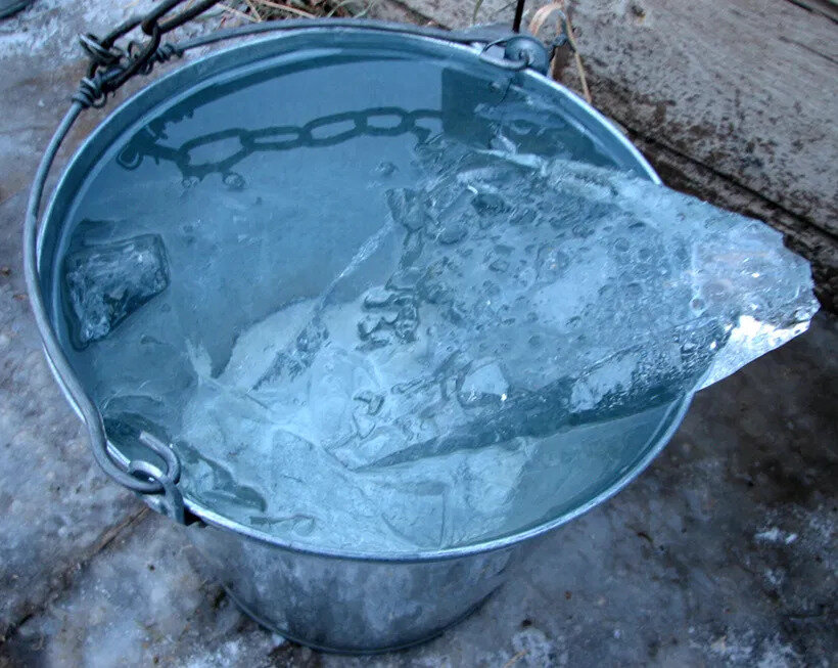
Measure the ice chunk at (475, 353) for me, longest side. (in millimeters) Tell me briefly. 316 millimetres or so.
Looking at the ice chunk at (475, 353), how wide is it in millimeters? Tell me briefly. 173 millimetres wide.
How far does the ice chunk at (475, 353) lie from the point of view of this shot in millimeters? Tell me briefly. 584 millimetres or so.
